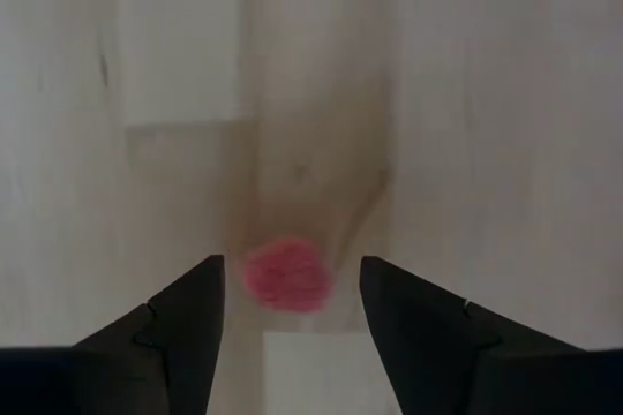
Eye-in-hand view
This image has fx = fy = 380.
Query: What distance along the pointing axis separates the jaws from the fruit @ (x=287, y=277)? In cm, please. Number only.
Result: 1.7
